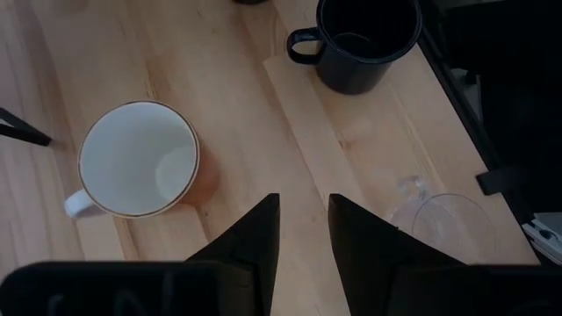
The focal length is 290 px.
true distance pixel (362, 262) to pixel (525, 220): 14.2 in
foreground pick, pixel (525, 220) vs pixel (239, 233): pixel (239, 233)
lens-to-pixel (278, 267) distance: 12.3 in
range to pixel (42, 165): 13.2 in
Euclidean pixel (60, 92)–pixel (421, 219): 18.3 in
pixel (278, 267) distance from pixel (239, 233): 10.2 in
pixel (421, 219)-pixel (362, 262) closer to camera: pixel (362, 262)
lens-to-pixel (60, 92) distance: 13.9 in
